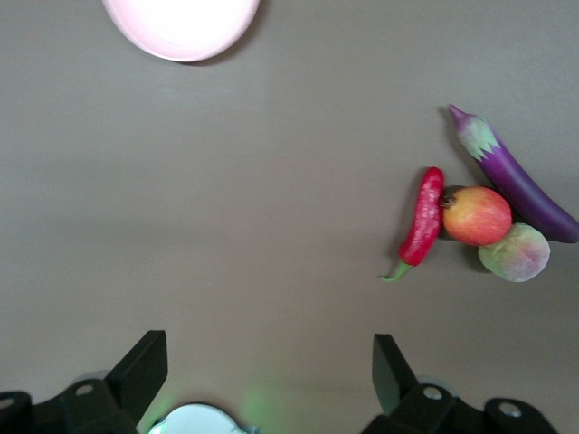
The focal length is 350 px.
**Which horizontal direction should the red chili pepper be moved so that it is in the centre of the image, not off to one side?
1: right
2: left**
2: left

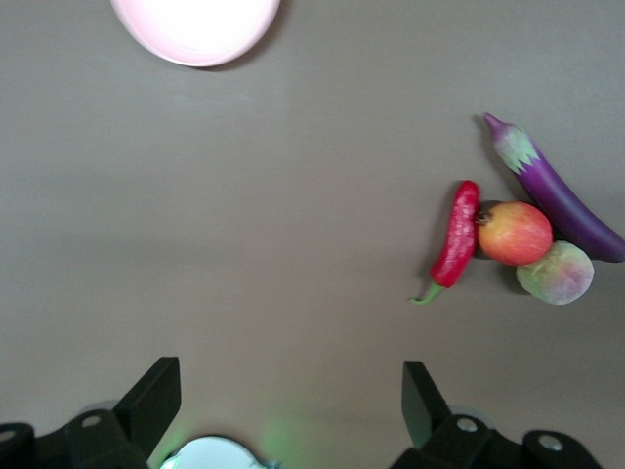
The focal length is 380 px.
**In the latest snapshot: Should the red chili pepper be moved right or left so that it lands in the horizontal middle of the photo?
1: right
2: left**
2: left

